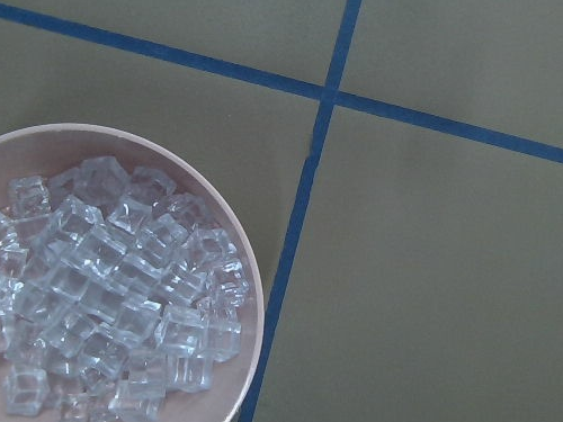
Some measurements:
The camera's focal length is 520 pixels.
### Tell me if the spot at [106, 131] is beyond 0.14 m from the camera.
yes

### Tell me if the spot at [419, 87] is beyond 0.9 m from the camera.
no

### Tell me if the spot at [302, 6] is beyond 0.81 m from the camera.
no

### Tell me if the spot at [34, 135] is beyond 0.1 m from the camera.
yes

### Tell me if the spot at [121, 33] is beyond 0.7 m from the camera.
no

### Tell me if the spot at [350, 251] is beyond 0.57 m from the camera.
no

